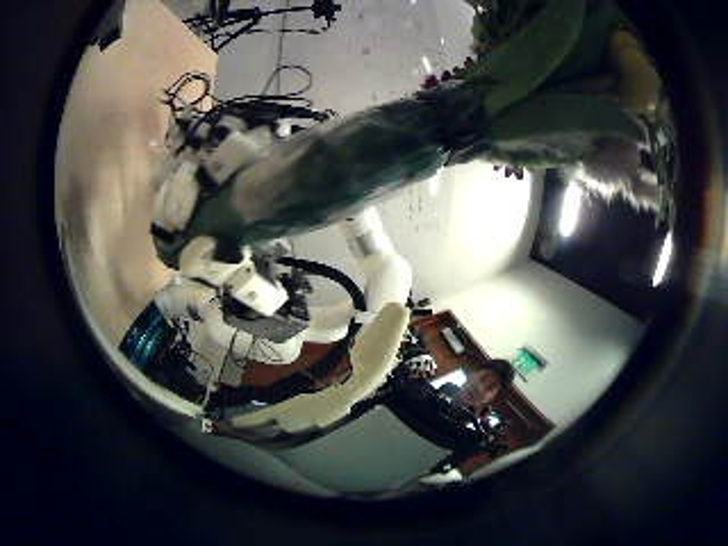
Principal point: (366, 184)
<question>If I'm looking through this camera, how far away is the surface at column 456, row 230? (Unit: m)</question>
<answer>Roughly 1.287m</answer>
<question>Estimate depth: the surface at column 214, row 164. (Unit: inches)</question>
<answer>Roughly 2.6in</answer>
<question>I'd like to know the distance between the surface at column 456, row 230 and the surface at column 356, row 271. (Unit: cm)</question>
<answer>Roughly 86.7cm</answer>
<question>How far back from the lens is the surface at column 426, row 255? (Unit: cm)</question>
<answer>Roughly 128.5cm</answer>
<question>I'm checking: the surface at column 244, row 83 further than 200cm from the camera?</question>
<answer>No</answer>
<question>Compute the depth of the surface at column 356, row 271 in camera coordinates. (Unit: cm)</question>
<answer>Roughly 124.9cm</answer>
